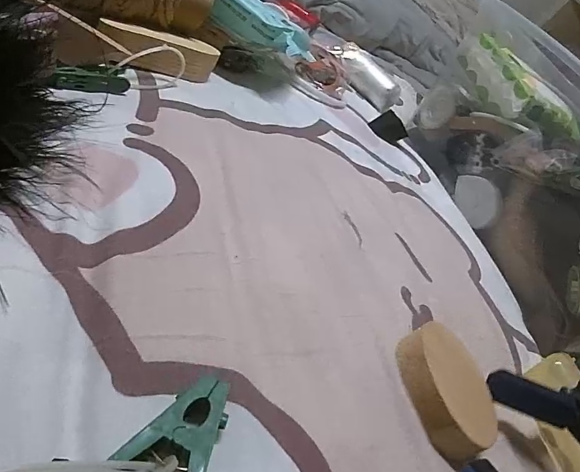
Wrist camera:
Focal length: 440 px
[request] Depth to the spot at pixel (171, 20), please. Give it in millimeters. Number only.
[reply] 283
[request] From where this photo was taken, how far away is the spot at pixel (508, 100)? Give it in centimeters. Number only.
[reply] 38.2
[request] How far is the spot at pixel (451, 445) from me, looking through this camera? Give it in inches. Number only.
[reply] 6.3
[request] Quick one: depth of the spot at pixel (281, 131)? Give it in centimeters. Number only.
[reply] 30.1
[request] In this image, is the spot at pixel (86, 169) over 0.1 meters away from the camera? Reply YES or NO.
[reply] YES
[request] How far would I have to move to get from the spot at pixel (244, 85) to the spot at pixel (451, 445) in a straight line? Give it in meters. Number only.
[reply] 0.284
